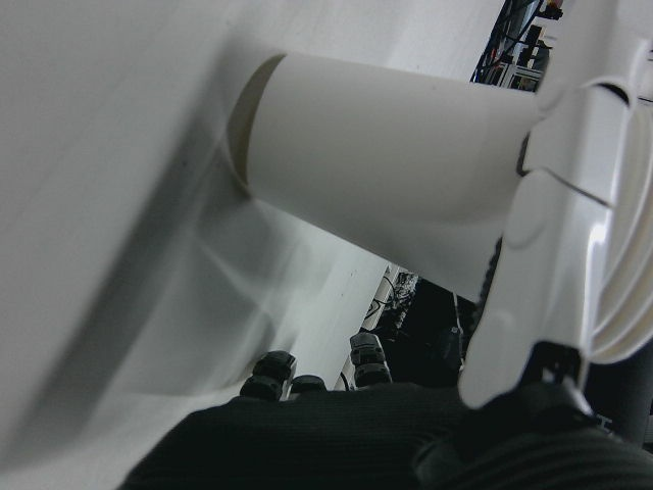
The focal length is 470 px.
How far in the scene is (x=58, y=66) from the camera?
8.9 centimetres

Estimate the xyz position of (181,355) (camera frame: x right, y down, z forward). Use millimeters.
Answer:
(-53, 39, 170)

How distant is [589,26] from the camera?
0.281 feet

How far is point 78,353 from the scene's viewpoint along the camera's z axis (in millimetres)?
121

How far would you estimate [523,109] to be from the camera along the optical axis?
0.375 ft

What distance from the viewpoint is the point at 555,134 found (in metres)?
0.08

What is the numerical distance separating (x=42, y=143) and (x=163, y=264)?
0.06 m

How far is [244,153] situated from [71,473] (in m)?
0.11

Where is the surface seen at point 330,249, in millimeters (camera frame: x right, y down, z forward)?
(1, 1, 292)

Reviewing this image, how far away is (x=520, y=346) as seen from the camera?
76mm

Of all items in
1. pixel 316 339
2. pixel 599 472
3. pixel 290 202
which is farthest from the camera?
pixel 316 339

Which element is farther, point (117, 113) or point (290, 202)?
point (290, 202)

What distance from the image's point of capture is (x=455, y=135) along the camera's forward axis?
11.8cm

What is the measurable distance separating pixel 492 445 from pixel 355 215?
0.257ft

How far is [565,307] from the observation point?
74mm

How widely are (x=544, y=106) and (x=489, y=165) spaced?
0.02 meters

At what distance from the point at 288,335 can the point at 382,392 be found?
17.8 cm

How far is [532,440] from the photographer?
0.07 metres

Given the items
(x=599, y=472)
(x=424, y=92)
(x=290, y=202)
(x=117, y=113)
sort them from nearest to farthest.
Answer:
(x=599, y=472)
(x=117, y=113)
(x=424, y=92)
(x=290, y=202)

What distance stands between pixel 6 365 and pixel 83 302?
0.02 m

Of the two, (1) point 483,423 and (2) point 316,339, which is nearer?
(1) point 483,423

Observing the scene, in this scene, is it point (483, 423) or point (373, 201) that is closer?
point (483, 423)

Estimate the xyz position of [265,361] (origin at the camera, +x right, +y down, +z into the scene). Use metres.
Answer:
(-0.028, 0.050, 0.210)
